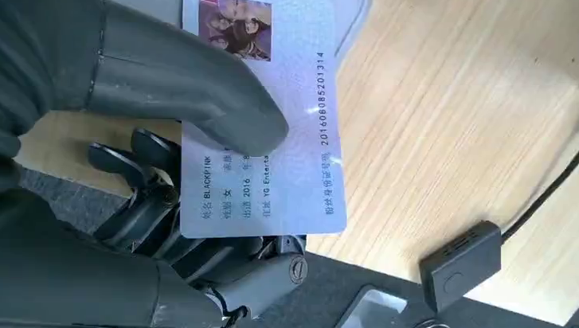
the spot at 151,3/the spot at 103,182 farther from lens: the spot at 103,182
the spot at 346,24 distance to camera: 16.9 cm
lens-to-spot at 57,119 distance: 13.9 cm
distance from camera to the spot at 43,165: 14.3 cm
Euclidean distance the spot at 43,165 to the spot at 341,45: 14.5 cm
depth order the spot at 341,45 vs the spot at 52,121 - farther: the spot at 341,45
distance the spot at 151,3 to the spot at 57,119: 6.1 cm
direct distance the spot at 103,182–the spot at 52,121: 3.4 cm
